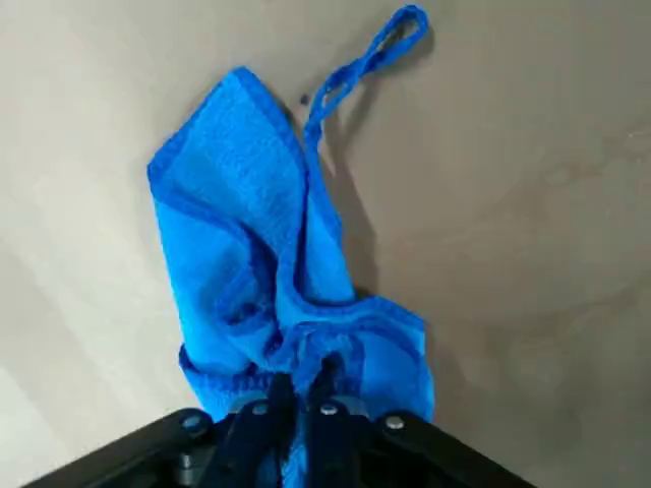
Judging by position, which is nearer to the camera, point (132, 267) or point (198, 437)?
point (198, 437)

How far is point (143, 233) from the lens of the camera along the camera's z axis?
147 mm

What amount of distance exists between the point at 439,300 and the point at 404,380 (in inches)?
1.28

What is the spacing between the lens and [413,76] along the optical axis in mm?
120

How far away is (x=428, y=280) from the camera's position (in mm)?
145

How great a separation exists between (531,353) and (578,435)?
0.05 m

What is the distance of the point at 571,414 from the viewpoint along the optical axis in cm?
16.6

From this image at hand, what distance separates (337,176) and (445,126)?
3.8 cm

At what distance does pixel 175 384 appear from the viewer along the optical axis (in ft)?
0.57

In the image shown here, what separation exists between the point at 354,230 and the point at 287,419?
0.07m

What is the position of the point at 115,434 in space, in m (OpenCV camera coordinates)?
(-0.100, 0.087, 0.184)

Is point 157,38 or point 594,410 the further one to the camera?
point 594,410

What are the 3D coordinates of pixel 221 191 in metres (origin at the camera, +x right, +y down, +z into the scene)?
(-0.037, -0.020, 0.137)

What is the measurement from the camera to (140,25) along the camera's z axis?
0.388 ft

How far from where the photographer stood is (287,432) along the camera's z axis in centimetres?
12.1

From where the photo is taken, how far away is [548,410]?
165mm

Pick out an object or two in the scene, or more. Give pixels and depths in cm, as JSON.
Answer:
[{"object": "rag", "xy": [265, 254], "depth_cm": 14.2}]

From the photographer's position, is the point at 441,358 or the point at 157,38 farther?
the point at 441,358
